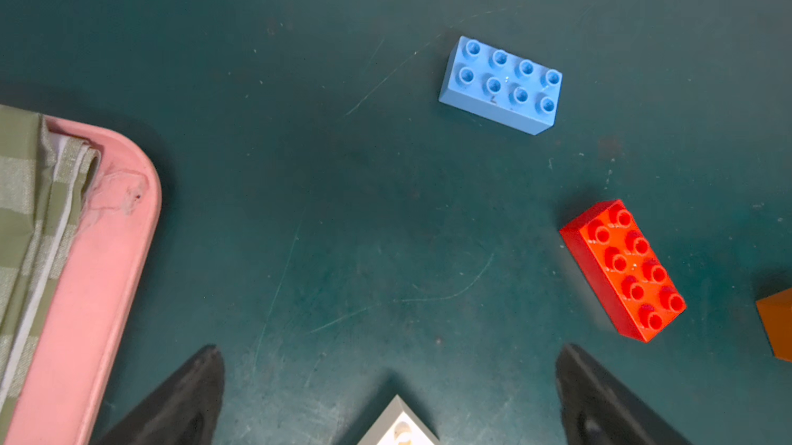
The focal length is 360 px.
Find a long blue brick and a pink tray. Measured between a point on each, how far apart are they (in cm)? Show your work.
Long blue brick: pixel (497, 85), depth: about 19.4 cm
Pink tray: pixel (79, 342), depth: about 15.5 cm
Difference in the image plane: about 22.7 cm
Depth difference = 19.4 - 15.5 = 3.9 cm
Distance = sqrt(difference in the image plane^2 + depth difference^2) = sqrt(22.7^2 + 3.9^2) = 23.0 cm
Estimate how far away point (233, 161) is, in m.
0.19
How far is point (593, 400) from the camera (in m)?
0.08
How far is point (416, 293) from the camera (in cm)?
18.7
